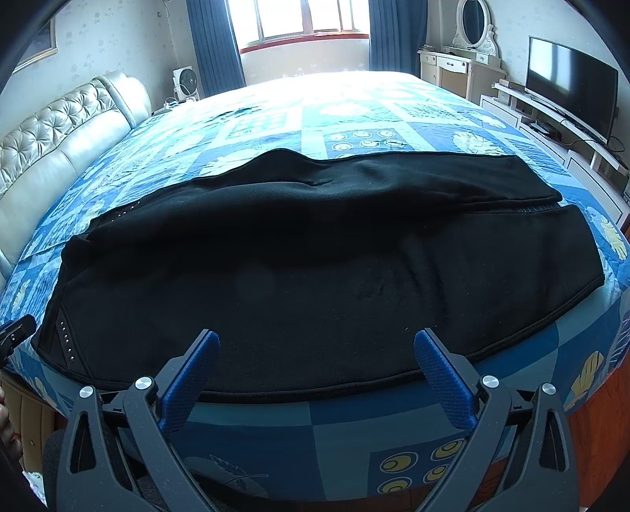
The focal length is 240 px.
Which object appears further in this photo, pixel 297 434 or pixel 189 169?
pixel 189 169

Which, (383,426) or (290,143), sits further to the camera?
(290,143)

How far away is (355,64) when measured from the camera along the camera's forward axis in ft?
7.223

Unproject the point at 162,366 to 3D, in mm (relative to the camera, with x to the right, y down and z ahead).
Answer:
(-123, 81, 149)

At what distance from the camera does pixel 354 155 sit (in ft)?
1.030

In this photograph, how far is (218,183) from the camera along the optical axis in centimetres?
30.4

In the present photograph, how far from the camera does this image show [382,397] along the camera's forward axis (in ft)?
0.440

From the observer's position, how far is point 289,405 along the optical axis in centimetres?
13.6

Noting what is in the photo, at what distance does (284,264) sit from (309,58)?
317.1cm

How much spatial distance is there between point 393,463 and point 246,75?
11.117 ft

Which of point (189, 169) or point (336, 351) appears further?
point (189, 169)

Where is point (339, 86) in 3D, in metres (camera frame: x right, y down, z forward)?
(0.086, -0.723, 0.785)

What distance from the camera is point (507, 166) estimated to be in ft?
0.958

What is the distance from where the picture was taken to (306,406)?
13.5 cm

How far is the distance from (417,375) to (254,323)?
0.397 feet

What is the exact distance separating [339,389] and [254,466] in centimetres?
8.1

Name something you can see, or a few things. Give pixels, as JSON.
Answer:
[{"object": "TV", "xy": [571, 83]}]

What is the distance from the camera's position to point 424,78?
2048mm
